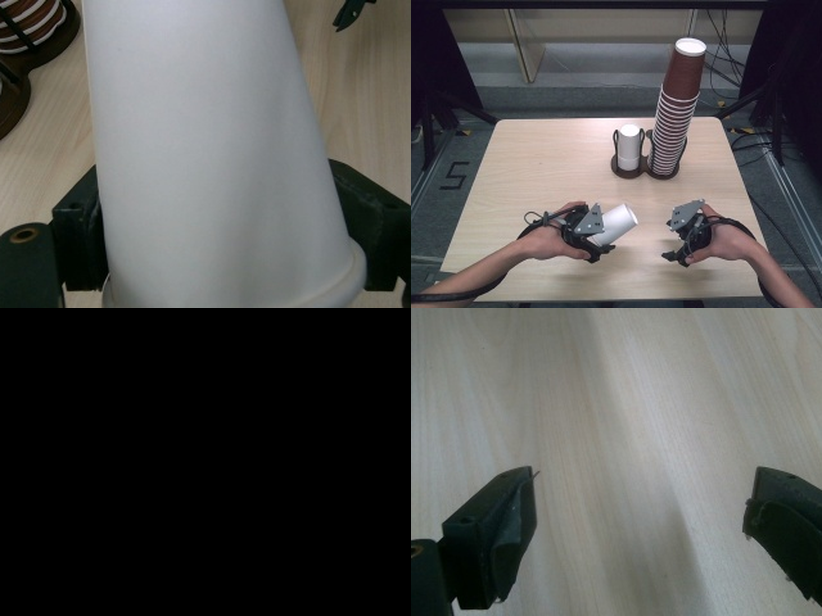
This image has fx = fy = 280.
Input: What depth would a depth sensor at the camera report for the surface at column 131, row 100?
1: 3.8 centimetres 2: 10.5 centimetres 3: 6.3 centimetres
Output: 3: 6.3 centimetres
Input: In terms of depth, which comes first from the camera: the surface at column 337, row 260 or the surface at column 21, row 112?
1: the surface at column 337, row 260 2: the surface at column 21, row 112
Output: 1: the surface at column 337, row 260
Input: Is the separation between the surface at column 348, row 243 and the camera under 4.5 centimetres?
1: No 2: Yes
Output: 1: No
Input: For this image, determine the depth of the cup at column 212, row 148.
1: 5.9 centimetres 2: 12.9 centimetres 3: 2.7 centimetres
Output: 1: 5.9 centimetres
